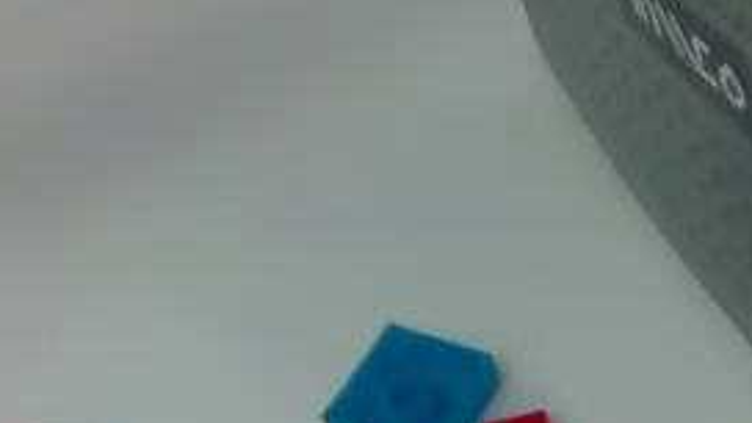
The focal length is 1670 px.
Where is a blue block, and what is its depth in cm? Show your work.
Pixel: (413, 402)
Edge pixels: (353, 375), (478, 421)
Size in pixels = sqrt((478 - 353)^2 + (421 - 375)^2) = 133 px
Real size: about 3.4 cm
Depth = focal length * real size / size in pixels = 1670 * 3.4 / 133 = 42.7 cm
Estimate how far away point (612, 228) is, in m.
0.43
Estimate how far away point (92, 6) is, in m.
0.56
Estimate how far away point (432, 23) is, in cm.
50.2
